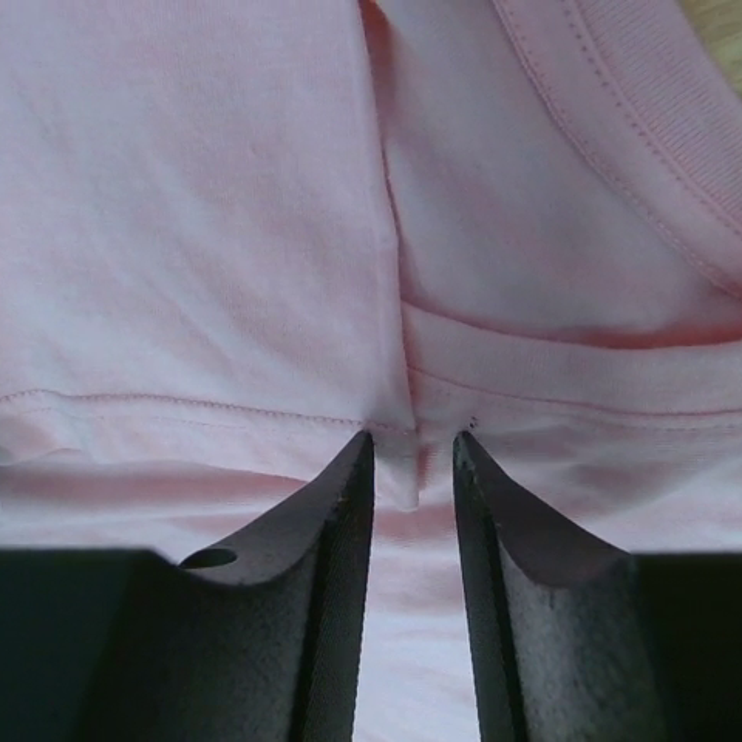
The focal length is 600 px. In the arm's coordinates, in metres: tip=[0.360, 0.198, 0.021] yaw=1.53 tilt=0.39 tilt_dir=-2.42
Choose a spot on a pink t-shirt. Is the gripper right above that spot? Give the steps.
Pink t-shirt: pixel (241, 235)
Going straight down, the gripper lands at: (413, 450)
Gap right in the image: about -0.036 m
Gap up in the image: about 0.053 m
Image right, in the arm's axes = (cos(yaw), sin(yaw)) = (cos(1.53), sin(1.53)) = (0.041, 0.999)
Image up, in the arm's axes = (-sin(yaw), cos(yaw)) = (-0.999, 0.041)
Move = gap right * image right + gap up * image up = -0.036 * (0.041, 0.999) + 0.053 * (-0.999, 0.041) = (-0.054, -0.034) m
Target = tip + move = (0.360, 0.198) + (-0.054, -0.034) = (0.306, 0.164) m
Length of the move = sqrt((-0.054)^2 + (-0.034)^2) = 0.064 m
Lined up (within 0.02 m)? 0.064 >= 0.02, so no
